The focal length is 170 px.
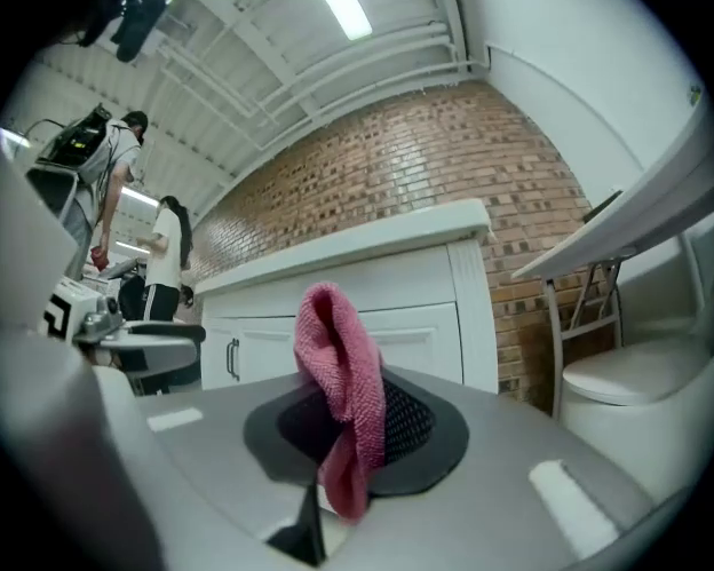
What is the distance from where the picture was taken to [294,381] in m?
0.078

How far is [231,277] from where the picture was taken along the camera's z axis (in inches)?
17.93

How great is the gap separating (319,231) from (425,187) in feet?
2.146

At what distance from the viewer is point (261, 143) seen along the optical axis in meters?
1.518

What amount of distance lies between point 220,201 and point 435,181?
2973mm

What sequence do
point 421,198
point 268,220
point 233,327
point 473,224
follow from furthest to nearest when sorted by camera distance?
point 268,220, point 421,198, point 233,327, point 473,224

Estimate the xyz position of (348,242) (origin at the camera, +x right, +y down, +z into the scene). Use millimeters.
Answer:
(-15, -75, 293)

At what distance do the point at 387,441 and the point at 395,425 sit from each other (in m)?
0.017

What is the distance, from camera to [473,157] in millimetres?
687

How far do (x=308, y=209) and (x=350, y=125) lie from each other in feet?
2.848

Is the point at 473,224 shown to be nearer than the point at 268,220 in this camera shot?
Yes

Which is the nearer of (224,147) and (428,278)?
(428,278)

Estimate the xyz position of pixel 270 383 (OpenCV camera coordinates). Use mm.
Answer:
(-42, 48, 73)

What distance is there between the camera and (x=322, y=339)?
3.66 inches

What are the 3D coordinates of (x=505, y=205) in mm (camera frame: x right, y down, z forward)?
(678, -363, 599)

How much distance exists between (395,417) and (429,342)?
0.617 feet

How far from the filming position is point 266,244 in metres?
1.252

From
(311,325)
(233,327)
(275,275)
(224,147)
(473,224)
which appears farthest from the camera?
(224,147)

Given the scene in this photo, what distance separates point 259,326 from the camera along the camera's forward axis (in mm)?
419

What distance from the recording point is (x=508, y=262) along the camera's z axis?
57.3 centimetres

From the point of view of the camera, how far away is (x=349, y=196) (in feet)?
3.207

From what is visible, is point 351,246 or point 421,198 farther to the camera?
point 421,198

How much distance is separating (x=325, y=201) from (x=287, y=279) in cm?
84.5
